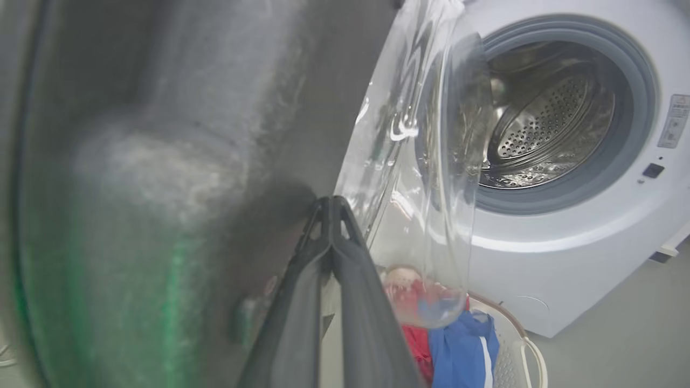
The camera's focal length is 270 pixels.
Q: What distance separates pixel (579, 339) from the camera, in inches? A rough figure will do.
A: 27 in
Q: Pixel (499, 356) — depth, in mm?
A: 528 mm
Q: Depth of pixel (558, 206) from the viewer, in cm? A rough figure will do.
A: 49 cm
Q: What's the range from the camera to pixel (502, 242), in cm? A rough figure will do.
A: 55 cm
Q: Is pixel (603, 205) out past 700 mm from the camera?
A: no
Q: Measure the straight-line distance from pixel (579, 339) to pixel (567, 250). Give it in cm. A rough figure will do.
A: 39 cm
